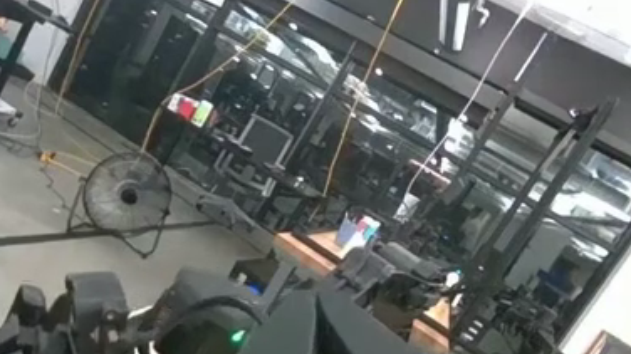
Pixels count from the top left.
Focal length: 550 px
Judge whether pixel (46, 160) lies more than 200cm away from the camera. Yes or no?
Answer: Yes.
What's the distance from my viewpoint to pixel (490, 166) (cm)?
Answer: 471.3cm.
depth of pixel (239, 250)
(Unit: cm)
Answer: 464.8cm.
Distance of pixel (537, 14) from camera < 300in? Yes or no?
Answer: Yes.
